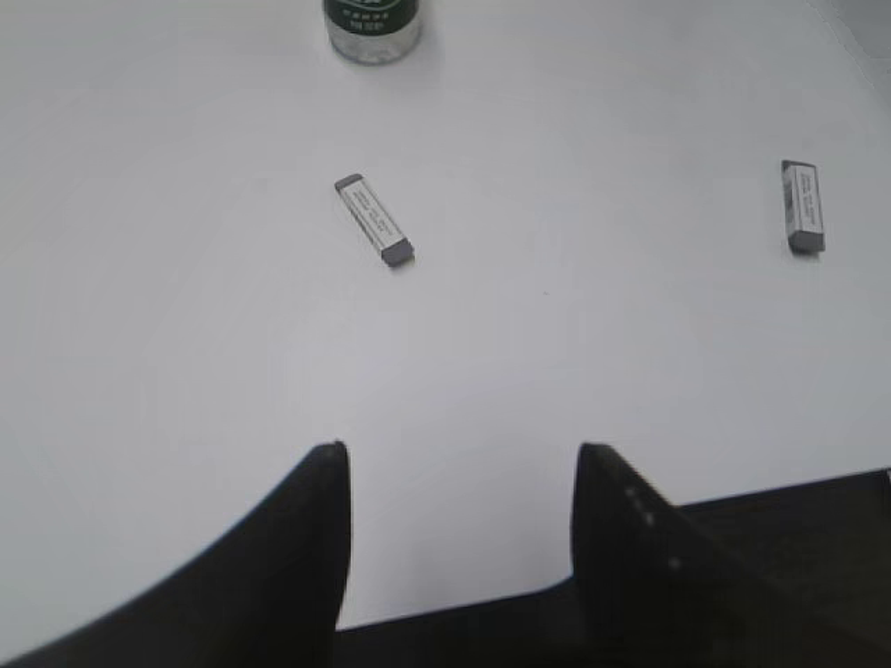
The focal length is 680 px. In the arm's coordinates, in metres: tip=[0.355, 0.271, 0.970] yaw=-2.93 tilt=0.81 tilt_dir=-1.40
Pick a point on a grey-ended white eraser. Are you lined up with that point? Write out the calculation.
Grey-ended white eraser: pixel (805, 233)
Going straight down, the gripper lands at: (430, 574)
Gap right in the image ≈ 0.200 m
Gap up in the image ≈ 0.177 m
Image right, in the arm's axes = (cos(yaw), sin(yaw)) = (cos(-2.93), sin(-2.93)) = (-0.978, -0.210)
Image up, in the arm's axes = (-sin(yaw), cos(yaw)) = (0.210, -0.978)
Move = gap right × image right + gap up × image up = 0.200 × (-0.978, -0.210) + 0.177 × (0.210, -0.978) = (-0.158, -0.215) m
New position = tip + move = (0.355, 0.271) + (-0.158, -0.215) = (0.197, 0.056) m
Length of the move = √((-0.158)² + (-0.215)²) = 0.267 m
Lined up (within 0.02 m)? 0.267 ≥ 0.02, so no
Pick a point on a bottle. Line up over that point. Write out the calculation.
Bottle: pixel (372, 31)
Going straight down, the gripper lands at: (430, 574)
Gap right in the image ≈ -0.041 m
Gap up in the image ≈ 0.294 m
Image right, in the arm's axes = (cos(yaw), sin(yaw)) = (cos(-2.93), sin(-2.93)) = (-0.978, -0.210)
Image up, in the arm's axes = (-sin(yaw), cos(yaw)) = (0.210, -0.978)
Move = gap right × image right + gap up × image up = -0.041 × (-0.978, -0.210) + 0.294 × (0.210, -0.978) = (0.102, -0.279) m
New position = tip + move = (0.355, 0.271) + (0.102, -0.279) = (0.457, -0.008) m
Length of the move = √(0.102² + (-0.279)²) = 0.297 m
Lined up to begin with (within 0.02 m)? 0.297 ≥ 0.02, so no
